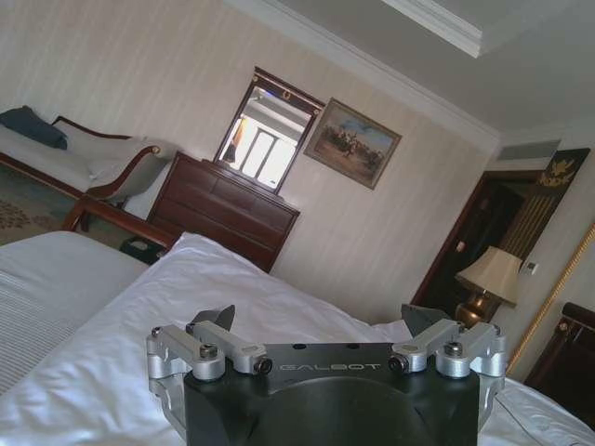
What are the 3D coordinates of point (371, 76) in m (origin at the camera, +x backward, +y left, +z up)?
(-3.387, -0.672, 1.400)

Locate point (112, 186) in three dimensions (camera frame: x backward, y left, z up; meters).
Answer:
(-2.684, 1.377, 0.303)

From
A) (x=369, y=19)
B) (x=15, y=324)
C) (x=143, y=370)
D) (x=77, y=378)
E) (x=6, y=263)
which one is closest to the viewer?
(x=77, y=378)

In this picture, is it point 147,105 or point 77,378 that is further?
point 147,105

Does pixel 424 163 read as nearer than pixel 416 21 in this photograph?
No

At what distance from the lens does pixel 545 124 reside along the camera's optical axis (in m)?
2.974

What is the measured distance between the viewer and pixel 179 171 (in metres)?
2.952

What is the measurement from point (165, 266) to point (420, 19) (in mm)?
2349

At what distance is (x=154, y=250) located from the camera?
9.143 feet

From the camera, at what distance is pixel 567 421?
1.570 m

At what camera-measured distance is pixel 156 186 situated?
10.967 feet

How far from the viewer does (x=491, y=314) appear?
102.94 inches

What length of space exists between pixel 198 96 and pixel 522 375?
3235 mm

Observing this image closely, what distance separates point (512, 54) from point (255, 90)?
2.007m

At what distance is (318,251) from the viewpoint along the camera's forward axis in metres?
3.585

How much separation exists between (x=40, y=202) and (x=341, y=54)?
279.1 centimetres

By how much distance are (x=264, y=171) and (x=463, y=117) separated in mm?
1981

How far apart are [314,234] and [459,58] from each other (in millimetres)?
1889

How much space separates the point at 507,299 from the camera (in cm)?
233.1

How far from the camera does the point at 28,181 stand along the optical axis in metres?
3.001

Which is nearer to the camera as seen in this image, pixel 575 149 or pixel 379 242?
pixel 575 149

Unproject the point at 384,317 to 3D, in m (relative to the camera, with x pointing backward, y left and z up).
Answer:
(-3.735, -0.872, -0.920)

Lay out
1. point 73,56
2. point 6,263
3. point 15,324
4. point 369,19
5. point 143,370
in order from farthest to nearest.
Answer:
1. point 73,56
2. point 369,19
3. point 6,263
4. point 15,324
5. point 143,370
